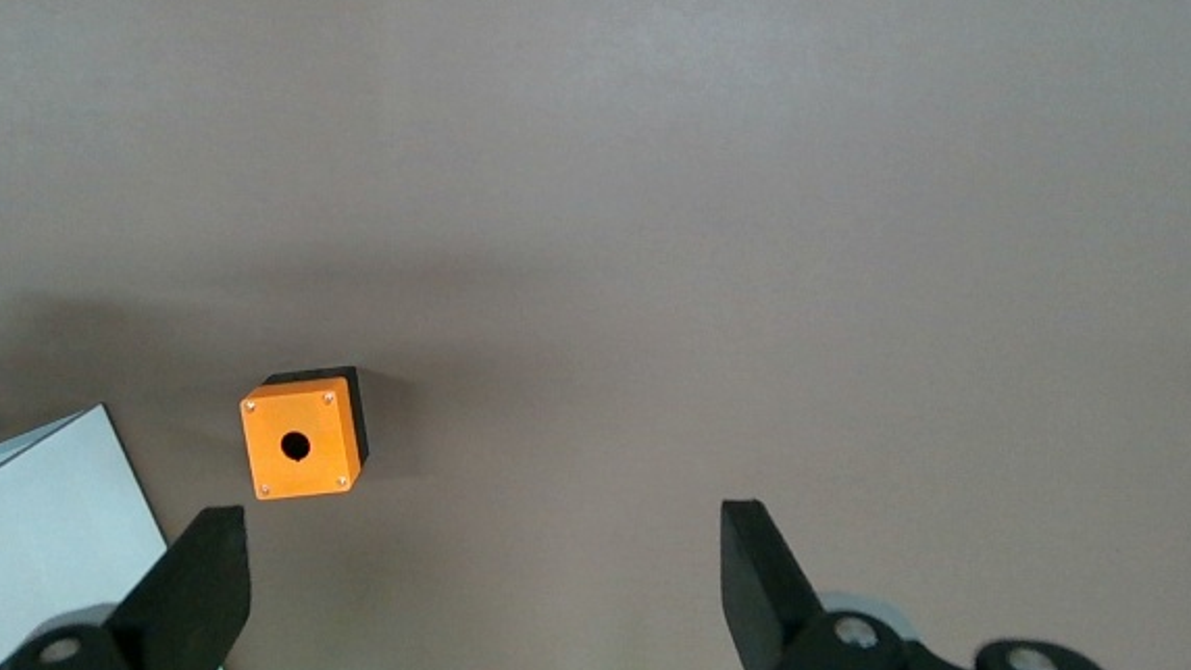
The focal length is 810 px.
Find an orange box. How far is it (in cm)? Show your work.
Pixel: (305, 425)
Endpoints: (247, 442), (362, 426)
Span in the image = sqrt((362 - 247)^2 + (442 - 426)^2) = 116 px
True span: about 8.4 cm
Distance = focal length * true span / span in the image = 810 * 8.4 / 116 = 58.7 cm
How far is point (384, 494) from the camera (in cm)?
66.3
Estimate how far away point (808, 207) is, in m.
0.62
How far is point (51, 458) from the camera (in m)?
0.57
